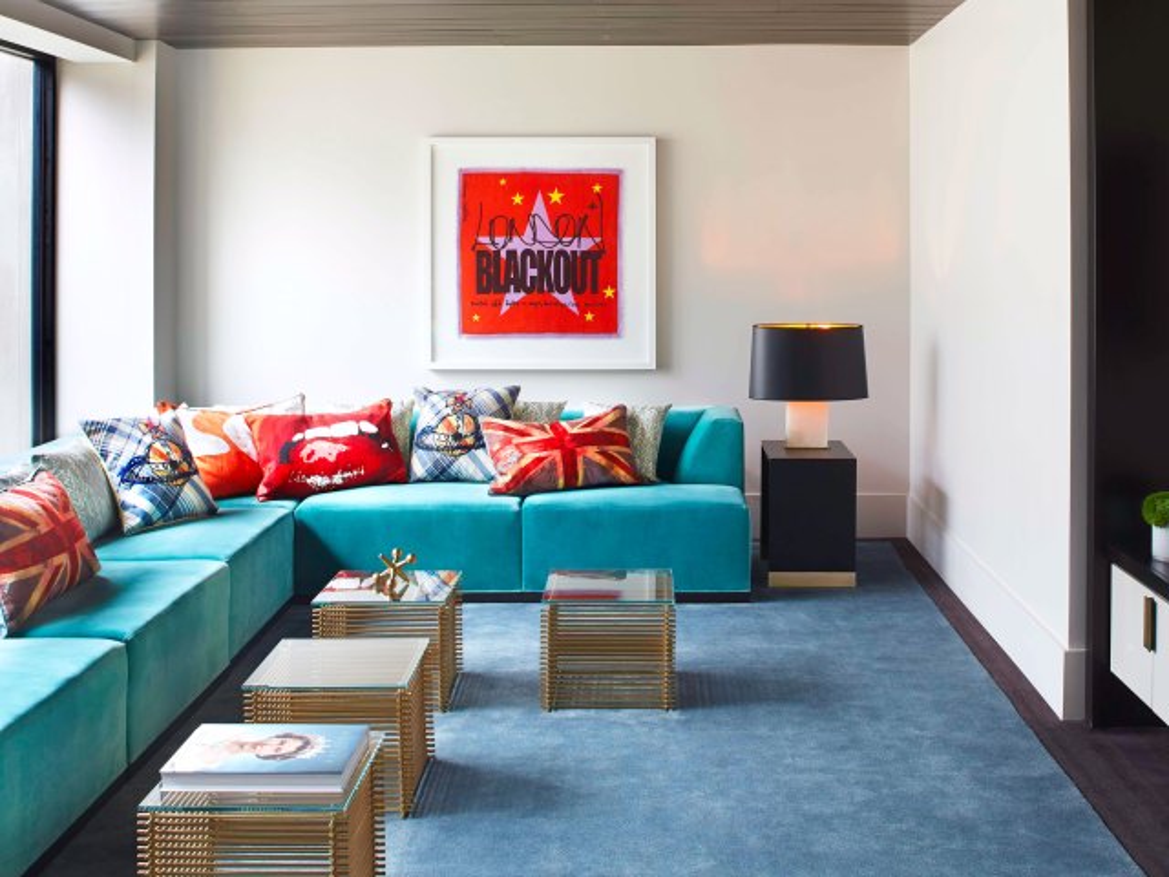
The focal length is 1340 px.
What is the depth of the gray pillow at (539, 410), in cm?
595.9
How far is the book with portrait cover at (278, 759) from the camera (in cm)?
254.1
